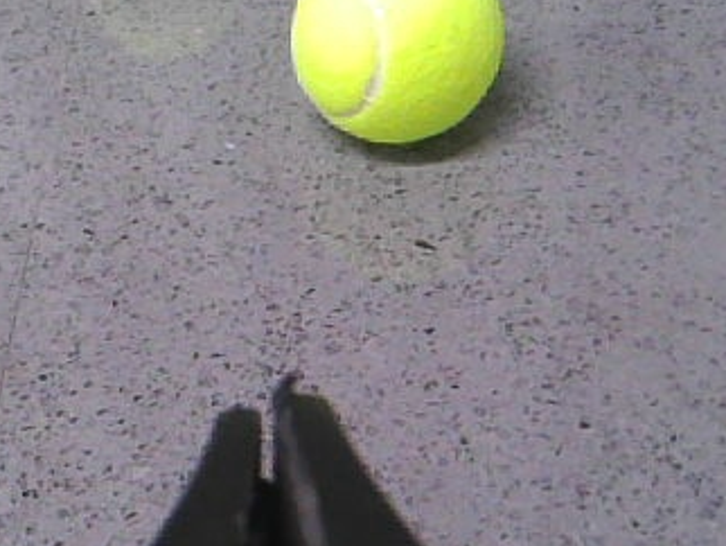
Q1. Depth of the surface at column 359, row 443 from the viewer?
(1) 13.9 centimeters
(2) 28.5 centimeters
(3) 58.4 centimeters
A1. 2

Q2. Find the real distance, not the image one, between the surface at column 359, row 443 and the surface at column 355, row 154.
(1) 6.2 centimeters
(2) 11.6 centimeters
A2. 2

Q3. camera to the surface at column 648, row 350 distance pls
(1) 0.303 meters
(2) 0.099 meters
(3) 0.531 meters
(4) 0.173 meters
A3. 1

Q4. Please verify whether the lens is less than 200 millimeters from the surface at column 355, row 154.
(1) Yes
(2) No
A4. 2

